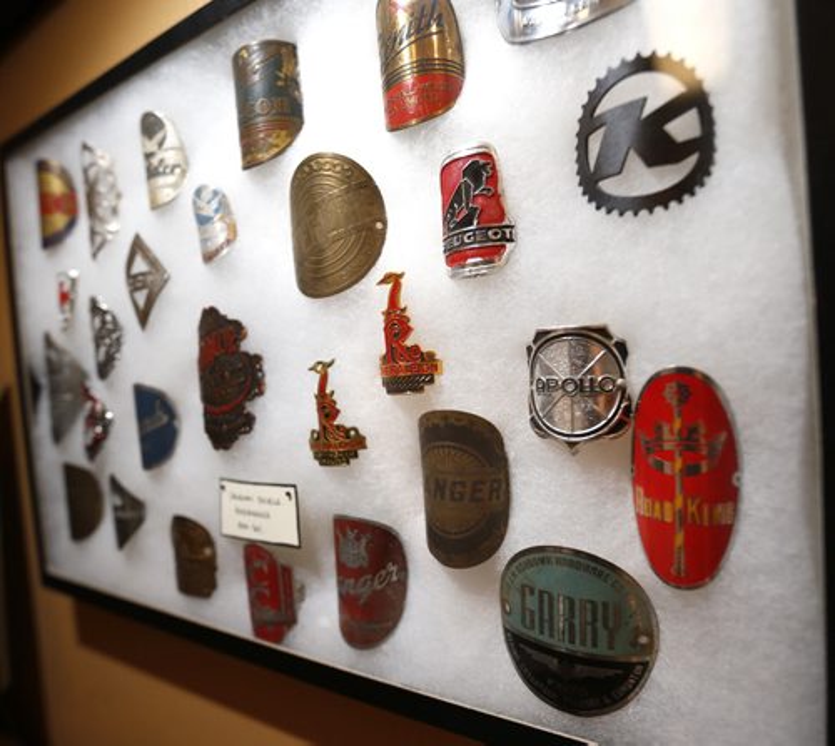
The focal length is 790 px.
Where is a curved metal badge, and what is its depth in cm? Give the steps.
Pixel: (685, 476)
Endpoints: (680, 367), (688, 586)
Size in the image = √((688 - 680)² + (586 - 367)²) = 219 px
True size ≈ 7.1 cm
Depth = focal length · true size / size in the image = 790 · 7.1 / 219 = 25.6 cm
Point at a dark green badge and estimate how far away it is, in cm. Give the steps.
Pixel: (576, 628)
Endpoints: (521, 551), (628, 700)
Size in the image = √((628 - 521)² + (700 - 551)²) = 183 px
True size ≈ 6.5 cm
Depth = focal length · true size / size in the image = 790 · 6.5 / 183 = 28.1 cm
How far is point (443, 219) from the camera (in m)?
0.299
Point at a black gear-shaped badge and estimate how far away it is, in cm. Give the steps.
Pixel: (645, 136)
Endpoints: (618, 212), (672, 57)
Size in the image = √((672 - 618)² + (212 - 57)²) = 164 px
True size ≈ 5.4 cm
Depth = focal length · true size / size in the image = 790 · 5.4 / 164 = 26.0 cm
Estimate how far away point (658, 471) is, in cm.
26.0
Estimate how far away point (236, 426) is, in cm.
38.6
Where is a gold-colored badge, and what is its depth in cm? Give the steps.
Pixel: (334, 224)
Endpoints: (333, 294), (336, 154)
Size in the image = √((336 - 333)² + (294 - 154)²) = 140 px
True size ≈ 6.0 cm
Depth = focal length · true size / size in the image = 790 · 6.0 / 140 = 33.9 cm
